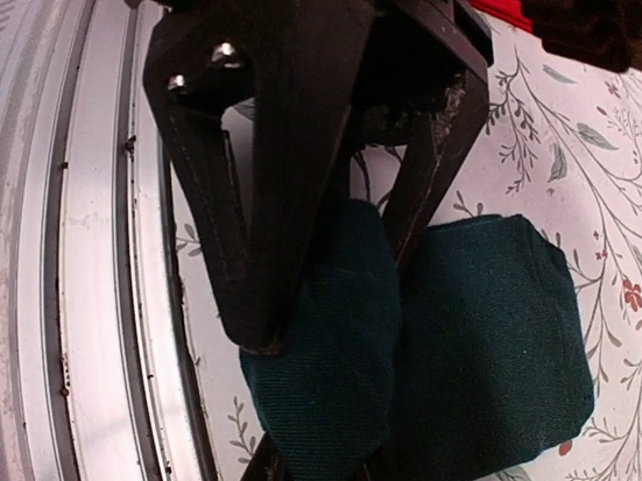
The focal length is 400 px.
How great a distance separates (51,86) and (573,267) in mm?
244

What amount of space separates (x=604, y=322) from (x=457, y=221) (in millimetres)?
80

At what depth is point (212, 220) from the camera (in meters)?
0.090

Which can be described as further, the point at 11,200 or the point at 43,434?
the point at 11,200

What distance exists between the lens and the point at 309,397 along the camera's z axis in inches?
2.95

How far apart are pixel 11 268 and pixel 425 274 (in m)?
0.146

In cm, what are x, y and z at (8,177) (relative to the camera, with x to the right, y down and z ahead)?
(-12.6, -2.6, 12.5)

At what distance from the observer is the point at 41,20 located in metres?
0.162

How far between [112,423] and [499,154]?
0.180m

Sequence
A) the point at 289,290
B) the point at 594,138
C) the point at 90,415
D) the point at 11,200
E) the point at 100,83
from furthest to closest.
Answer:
the point at 594,138 > the point at 100,83 > the point at 11,200 > the point at 90,415 > the point at 289,290

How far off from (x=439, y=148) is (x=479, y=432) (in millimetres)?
85

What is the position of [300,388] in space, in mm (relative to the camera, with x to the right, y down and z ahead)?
(-4, 30, 76)

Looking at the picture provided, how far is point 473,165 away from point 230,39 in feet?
0.389

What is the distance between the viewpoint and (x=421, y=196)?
0.324 ft

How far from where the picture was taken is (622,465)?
0.112 metres

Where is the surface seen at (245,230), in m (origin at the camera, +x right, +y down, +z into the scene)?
(-0.019, -0.003, 0.096)

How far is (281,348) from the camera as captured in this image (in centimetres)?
8.0

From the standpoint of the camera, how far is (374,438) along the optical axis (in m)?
0.074

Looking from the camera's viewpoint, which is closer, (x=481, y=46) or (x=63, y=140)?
(x=481, y=46)

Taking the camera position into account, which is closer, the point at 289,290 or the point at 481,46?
the point at 289,290

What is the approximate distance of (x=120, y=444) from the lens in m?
0.099

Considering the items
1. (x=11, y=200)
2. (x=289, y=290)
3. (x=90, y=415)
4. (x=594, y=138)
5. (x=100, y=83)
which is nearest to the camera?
(x=289, y=290)

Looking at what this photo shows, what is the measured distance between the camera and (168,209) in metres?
0.131
